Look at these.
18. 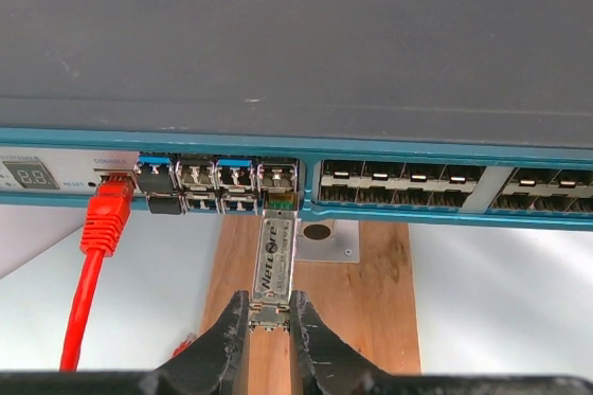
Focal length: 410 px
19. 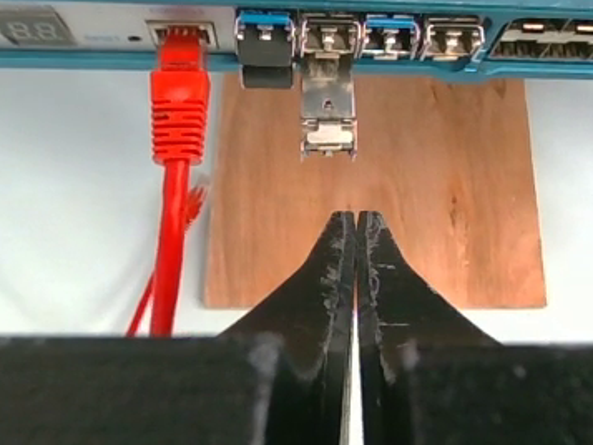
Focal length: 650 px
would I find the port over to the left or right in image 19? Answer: right
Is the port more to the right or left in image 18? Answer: left
